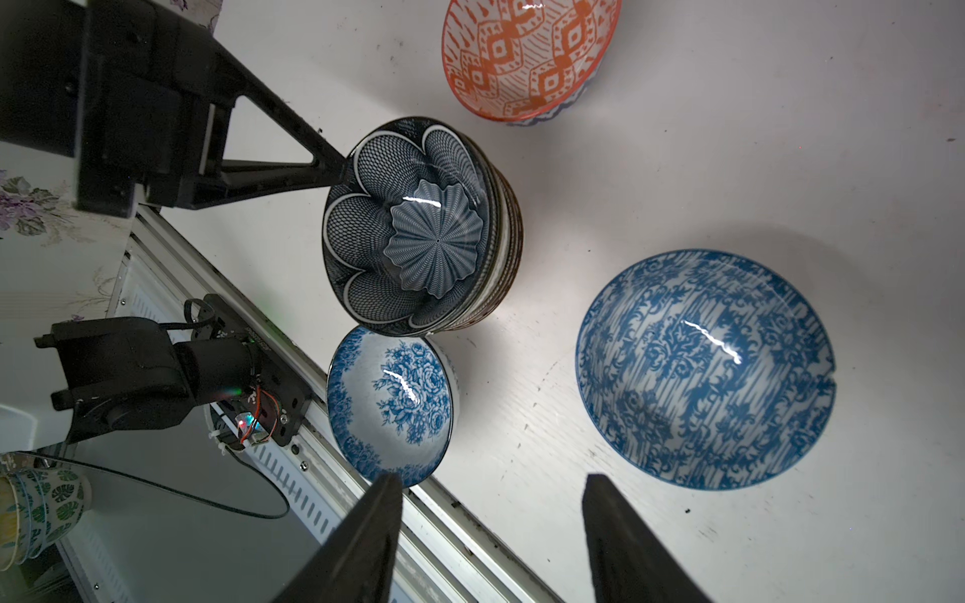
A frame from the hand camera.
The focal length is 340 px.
(1) I need to point straight at the orange bowl seen at column 524, row 51. How much left/right, how much up/down?
Solution: Right by 1.1in / up by 5.2in.
(2) which way to nudge the arm for the blue-white patterned bowl seen at column 705, row 357, left or right
Solution: Right.
(3) Measured only along the gripper's pointing direction, how far away from the fingertips is the blue-white patterned bowl seen at column 705, row 357?
Solution: Around 4.5in.
(4) 20in forward along the gripper axis — would that still leave it short of the orange bowl seen at column 524, row 51? Answer yes or no.
Solution: No.
